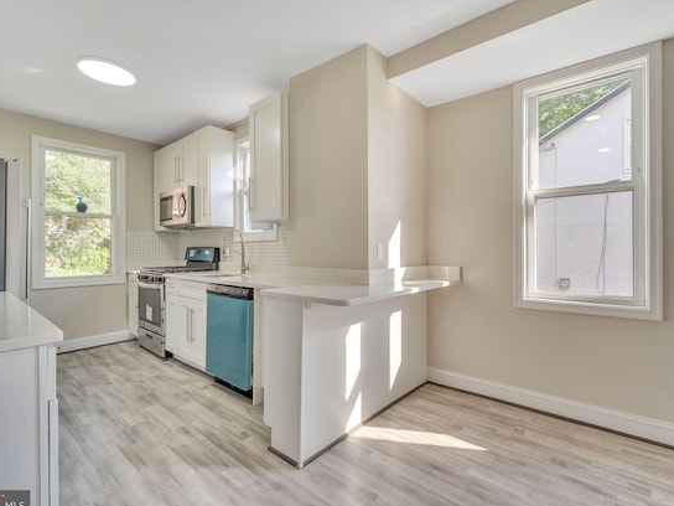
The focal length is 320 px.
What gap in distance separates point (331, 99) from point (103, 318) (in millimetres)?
3699

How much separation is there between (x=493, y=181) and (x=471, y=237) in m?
0.47

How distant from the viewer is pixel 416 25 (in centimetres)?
207

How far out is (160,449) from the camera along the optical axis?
1896 mm

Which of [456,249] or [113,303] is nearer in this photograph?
[456,249]

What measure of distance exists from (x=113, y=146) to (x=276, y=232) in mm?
2558

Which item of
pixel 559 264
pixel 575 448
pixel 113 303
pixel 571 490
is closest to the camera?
pixel 571 490

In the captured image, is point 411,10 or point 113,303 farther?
point 113,303

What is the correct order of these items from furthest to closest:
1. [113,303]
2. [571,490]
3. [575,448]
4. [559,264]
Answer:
1. [113,303]
2. [559,264]
3. [575,448]
4. [571,490]

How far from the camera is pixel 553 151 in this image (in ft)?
7.78

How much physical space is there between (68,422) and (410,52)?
347cm

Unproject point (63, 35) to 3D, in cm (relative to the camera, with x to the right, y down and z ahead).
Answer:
(-184, -147, 220)

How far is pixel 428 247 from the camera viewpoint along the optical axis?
2.90 meters

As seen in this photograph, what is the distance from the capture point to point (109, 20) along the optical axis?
206 cm

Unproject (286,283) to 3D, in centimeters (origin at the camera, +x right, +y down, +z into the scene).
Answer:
(-38, 23, 248)

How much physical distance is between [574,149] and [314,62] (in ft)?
6.62

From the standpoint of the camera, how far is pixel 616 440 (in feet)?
6.37

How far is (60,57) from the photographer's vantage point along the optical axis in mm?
2449

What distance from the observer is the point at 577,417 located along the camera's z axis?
84.8 inches

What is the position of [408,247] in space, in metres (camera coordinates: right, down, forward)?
(0.59, -0.05, 2.66)

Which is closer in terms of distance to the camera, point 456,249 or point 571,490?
point 571,490

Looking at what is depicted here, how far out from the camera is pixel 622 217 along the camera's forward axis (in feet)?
6.89

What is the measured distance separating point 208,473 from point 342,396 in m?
0.81
